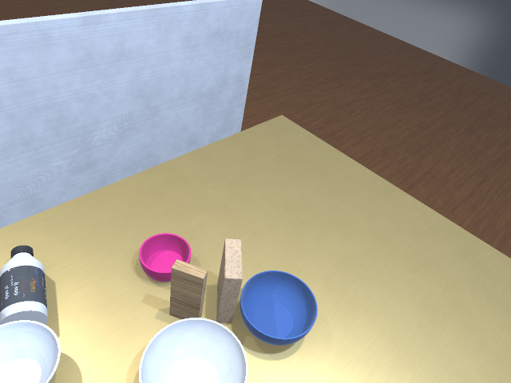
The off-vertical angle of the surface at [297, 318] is 49°.
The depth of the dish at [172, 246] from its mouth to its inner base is 34mm.
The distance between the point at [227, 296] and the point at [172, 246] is 177mm.
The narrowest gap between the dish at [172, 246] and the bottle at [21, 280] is 137mm.
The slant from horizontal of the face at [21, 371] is 0°.
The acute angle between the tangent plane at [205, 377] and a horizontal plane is 0°.
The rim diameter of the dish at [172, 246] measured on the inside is 78mm.
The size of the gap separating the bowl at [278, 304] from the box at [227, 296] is 6mm.
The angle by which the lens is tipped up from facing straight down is 50°.
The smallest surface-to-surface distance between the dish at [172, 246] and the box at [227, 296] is 54mm.
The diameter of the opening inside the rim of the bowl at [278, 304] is 114mm.
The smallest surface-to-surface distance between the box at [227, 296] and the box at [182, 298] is 23mm.
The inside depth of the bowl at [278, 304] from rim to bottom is 49mm.
